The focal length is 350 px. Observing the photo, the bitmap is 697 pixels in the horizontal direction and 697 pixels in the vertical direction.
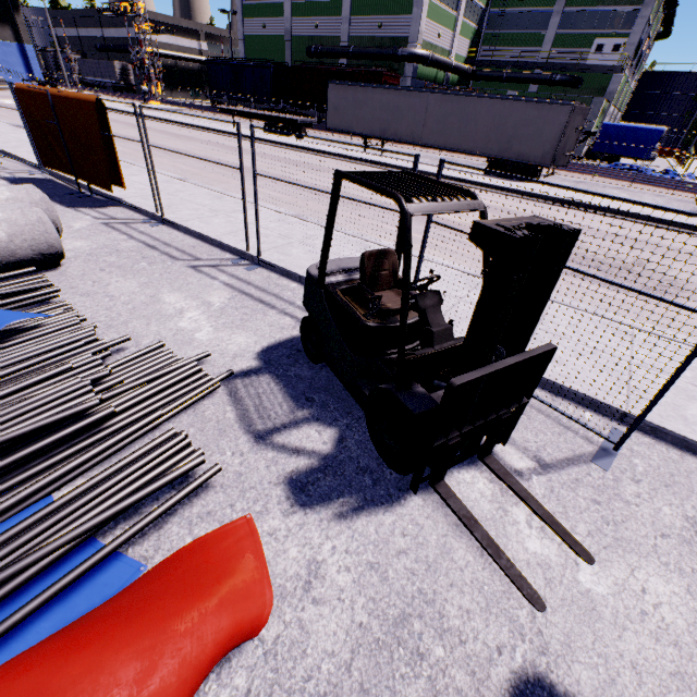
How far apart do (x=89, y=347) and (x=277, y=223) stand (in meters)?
5.51

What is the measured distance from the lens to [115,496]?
2561 mm

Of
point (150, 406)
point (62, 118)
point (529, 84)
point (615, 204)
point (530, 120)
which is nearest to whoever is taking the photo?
point (150, 406)

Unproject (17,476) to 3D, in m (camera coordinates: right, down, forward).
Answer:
(-2.52, 0.97, 2.65)

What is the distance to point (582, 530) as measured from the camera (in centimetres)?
290

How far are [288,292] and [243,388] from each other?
7.96 feet

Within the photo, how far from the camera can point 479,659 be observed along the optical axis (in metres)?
2.15

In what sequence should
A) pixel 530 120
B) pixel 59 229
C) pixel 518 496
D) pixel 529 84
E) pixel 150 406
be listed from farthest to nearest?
1. pixel 529 84
2. pixel 530 120
3. pixel 59 229
4. pixel 150 406
5. pixel 518 496

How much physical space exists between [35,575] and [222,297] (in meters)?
4.04

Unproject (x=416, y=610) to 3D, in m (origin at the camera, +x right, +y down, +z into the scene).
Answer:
(0.46, 1.75, 2.33)

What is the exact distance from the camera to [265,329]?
16.1ft

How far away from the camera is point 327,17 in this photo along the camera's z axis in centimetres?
3616

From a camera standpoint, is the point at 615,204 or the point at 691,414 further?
the point at 615,204

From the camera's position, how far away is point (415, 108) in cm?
2059

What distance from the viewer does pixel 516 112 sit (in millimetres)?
17703

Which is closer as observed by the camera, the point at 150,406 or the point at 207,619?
the point at 207,619

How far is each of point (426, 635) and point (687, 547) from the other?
239 cm

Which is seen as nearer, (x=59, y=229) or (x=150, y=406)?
(x=150, y=406)

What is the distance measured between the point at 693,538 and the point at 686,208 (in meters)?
23.5

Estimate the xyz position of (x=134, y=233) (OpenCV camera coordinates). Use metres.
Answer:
(-4.56, -2.45, 7.43)

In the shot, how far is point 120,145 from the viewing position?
17.2 metres

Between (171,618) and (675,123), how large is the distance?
9684 centimetres

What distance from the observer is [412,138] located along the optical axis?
2142 centimetres
